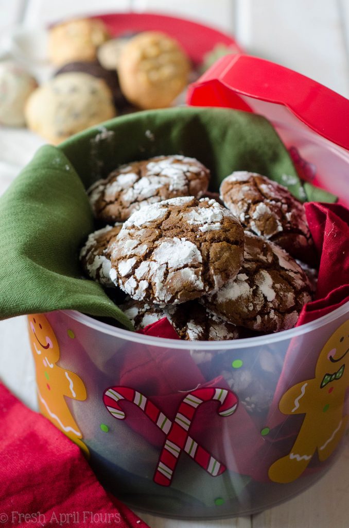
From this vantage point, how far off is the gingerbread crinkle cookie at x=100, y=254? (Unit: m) 0.391 metres
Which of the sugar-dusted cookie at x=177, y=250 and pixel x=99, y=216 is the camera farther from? pixel x=99, y=216
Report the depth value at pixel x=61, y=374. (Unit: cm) 37.9 centimetres
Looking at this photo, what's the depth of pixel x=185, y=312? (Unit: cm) 37.2 centimetres
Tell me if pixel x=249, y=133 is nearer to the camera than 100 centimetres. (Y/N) Y
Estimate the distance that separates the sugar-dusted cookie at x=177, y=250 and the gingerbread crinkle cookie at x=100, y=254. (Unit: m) 0.050 metres
